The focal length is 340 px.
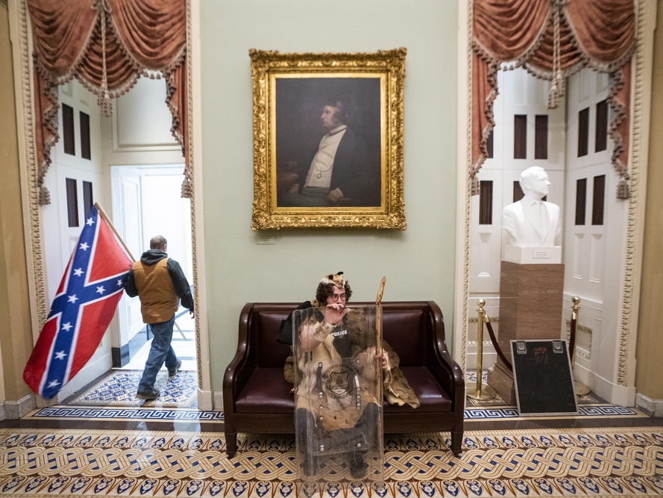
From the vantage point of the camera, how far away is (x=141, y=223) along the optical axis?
4827 millimetres

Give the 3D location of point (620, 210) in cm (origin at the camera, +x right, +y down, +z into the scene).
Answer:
(266, -36, 309)

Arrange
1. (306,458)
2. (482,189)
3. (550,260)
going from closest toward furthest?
(306,458) → (550,260) → (482,189)

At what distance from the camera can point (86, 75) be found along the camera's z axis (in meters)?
2.96

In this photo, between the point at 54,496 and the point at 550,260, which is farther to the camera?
the point at 550,260

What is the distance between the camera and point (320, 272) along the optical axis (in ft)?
10.2

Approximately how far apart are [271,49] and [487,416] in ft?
12.3

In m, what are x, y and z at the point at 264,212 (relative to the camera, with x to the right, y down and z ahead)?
(-0.60, -0.33, 2.99)

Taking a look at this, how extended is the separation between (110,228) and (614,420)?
4.83 m

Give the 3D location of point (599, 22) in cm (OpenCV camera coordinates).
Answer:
(228, -193, 285)

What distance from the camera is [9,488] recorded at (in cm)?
222

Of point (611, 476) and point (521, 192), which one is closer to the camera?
point (611, 476)

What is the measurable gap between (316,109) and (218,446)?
9.45 ft

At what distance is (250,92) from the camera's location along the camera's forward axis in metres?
3.00

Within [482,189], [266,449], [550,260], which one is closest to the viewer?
[266,449]

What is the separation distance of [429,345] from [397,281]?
614 millimetres

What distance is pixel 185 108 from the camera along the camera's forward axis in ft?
9.79

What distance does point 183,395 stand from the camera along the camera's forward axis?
11.3 ft

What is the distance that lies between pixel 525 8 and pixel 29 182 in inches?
182

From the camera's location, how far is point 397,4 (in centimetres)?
293

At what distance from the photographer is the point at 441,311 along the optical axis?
2966 millimetres

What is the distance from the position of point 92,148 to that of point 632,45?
17.9 feet

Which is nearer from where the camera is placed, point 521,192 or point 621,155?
point 621,155
